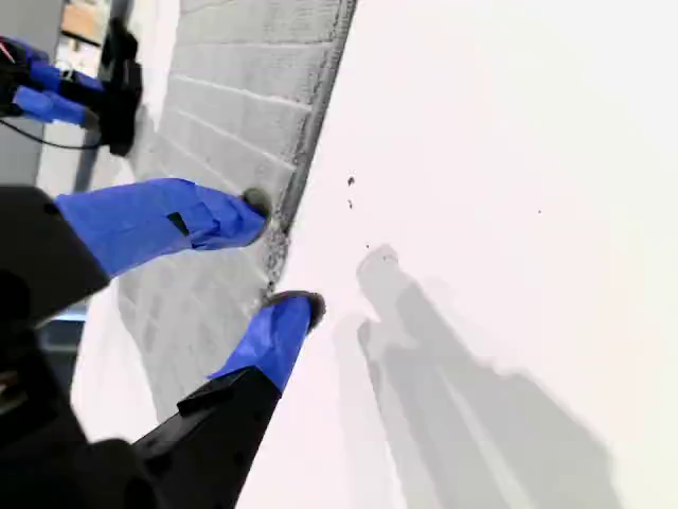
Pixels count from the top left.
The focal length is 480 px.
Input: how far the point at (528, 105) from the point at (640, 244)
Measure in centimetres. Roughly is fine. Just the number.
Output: 4
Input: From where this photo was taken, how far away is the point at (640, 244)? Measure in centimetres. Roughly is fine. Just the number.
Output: 9
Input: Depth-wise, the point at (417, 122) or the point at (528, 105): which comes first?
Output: point at (528, 105)
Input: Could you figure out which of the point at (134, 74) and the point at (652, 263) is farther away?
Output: point at (134, 74)
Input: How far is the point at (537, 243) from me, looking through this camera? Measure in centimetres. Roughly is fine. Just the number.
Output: 10
